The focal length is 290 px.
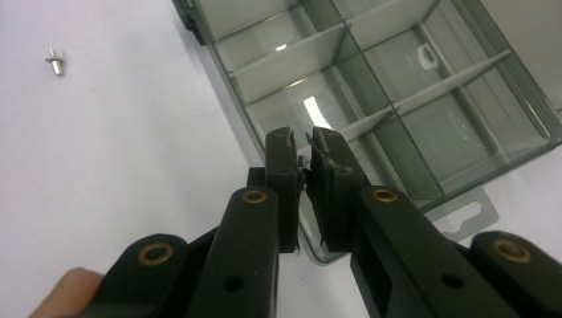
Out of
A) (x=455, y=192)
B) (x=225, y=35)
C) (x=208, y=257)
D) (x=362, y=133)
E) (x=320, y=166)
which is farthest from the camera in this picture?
(x=225, y=35)

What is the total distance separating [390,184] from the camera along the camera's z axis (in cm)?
17.0

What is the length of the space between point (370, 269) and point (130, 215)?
0.154 m

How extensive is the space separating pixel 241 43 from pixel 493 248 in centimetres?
17.4

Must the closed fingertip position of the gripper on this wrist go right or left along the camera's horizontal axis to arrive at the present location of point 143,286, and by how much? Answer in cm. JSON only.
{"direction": "left", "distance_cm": 3.4}

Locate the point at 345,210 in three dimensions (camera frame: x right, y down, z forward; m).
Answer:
(0.018, 0.014, 0.079)

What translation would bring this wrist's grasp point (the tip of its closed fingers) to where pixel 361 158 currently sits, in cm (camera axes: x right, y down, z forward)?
(4.0, -0.7, 6.1)

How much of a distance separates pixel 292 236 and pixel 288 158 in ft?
0.073

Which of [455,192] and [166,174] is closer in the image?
[455,192]

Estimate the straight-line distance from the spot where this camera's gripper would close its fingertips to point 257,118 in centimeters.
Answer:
7.8

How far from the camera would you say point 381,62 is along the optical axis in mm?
182

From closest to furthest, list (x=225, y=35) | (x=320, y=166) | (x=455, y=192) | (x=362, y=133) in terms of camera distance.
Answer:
1. (x=320, y=166)
2. (x=455, y=192)
3. (x=362, y=133)
4. (x=225, y=35)

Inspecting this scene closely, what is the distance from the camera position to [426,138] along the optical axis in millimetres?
173

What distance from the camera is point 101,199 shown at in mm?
177

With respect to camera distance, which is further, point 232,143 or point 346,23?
point 232,143

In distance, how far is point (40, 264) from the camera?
0.172m

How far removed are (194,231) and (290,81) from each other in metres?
0.108

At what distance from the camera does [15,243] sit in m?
0.175

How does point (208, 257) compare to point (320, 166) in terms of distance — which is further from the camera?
point (320, 166)

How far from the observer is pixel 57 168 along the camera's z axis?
18.1cm

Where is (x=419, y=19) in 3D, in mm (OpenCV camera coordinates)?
(86, -86, 176)

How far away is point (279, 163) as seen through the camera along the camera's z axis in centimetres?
8.2

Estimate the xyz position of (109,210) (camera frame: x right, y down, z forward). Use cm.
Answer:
(-10.5, 3.1, 17.6)

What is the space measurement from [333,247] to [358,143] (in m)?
0.103

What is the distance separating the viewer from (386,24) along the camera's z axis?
162mm

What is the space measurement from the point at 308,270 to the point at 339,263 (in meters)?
0.019

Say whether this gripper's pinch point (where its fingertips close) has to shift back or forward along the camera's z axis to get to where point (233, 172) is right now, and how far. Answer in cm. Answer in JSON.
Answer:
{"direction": "forward", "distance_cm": 6.3}
